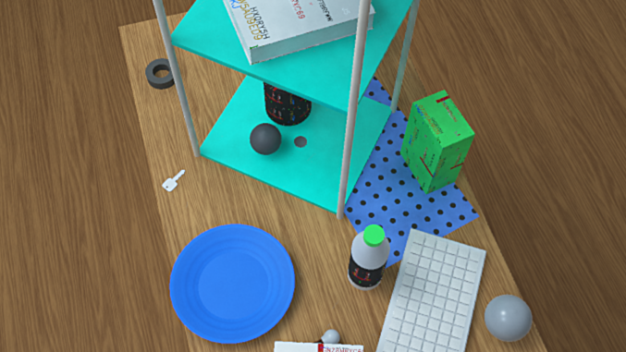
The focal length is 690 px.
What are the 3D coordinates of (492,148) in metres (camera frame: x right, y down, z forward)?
(0.609, -0.094, 2.344)

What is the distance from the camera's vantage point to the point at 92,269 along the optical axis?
2.122 metres

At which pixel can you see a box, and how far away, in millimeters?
(435, 141), 1083 millimeters

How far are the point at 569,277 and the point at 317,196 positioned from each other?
4.095 feet

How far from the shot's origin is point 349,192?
1203 millimetres

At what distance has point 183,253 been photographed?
1133 millimetres

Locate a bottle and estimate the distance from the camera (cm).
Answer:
(368, 258), 102.1 cm

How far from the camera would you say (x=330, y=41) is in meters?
0.960

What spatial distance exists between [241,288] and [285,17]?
447mm

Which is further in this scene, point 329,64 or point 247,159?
point 247,159

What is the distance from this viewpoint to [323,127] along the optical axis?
1.264 meters

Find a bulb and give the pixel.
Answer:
(329, 337)

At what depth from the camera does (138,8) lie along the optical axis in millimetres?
2604

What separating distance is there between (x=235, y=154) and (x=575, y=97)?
1636 millimetres

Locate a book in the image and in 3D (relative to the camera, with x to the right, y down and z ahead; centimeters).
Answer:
[294,6], at (-2.5, -23.2, 94.4)

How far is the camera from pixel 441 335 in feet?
3.545

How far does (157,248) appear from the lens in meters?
2.156

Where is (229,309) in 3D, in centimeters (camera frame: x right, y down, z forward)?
(-13.2, 21.1, 110.9)

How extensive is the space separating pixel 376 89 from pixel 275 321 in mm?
491
